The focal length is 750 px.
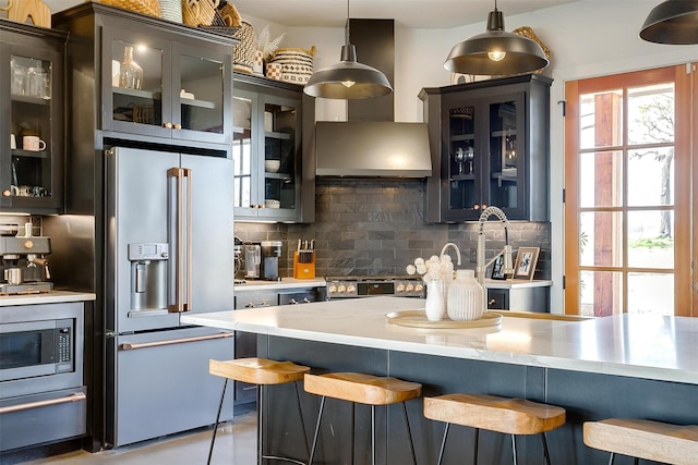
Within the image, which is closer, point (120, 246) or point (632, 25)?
point (120, 246)

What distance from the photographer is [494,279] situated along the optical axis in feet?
18.9

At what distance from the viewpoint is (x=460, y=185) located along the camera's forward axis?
5.96m

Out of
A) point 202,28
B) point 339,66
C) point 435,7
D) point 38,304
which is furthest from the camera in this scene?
point 435,7

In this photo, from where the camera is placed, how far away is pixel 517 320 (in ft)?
10.7

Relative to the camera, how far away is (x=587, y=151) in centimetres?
556

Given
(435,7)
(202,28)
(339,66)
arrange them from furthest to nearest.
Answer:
(435,7), (202,28), (339,66)

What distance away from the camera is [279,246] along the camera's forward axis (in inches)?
229

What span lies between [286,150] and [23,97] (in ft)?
6.85

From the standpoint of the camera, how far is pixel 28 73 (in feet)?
14.4

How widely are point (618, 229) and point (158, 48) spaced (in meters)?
3.37

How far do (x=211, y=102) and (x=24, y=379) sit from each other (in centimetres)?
208

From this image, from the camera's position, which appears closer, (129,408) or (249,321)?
(249,321)

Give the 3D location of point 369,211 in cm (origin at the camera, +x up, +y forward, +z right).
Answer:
(17, 632, 17)

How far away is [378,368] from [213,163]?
224 centimetres

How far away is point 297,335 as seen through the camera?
2.86m

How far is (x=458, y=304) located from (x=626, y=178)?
9.37ft

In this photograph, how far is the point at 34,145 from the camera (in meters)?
4.41

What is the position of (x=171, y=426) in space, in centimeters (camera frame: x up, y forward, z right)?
(-117, 455, -107)

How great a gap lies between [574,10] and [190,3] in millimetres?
2826

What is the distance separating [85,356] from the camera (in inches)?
170

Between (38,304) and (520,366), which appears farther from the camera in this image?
(38,304)

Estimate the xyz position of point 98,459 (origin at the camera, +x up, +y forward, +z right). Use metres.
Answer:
(-1.25, 4.17, -1.38)
